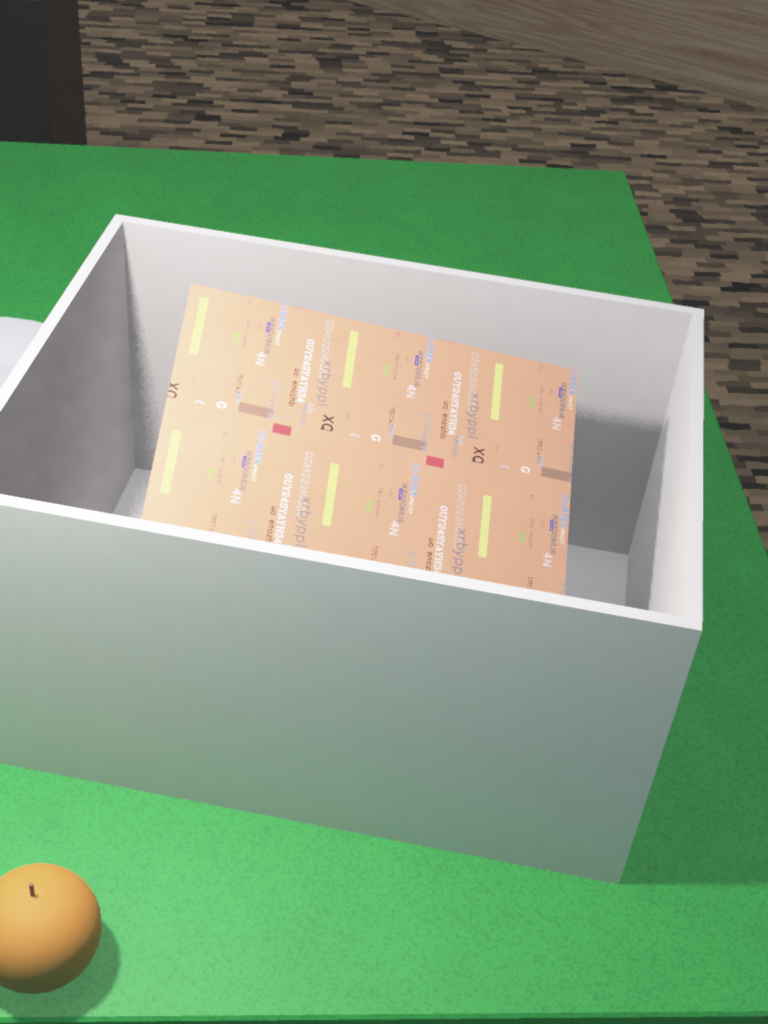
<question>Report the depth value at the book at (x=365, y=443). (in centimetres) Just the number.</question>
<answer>80.6</answer>
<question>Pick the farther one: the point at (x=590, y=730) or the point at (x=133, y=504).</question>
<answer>point at (x=133, y=504)</answer>
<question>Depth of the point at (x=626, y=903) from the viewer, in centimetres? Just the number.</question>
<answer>83.1</answer>
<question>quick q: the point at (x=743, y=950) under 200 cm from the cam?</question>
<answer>Yes</answer>
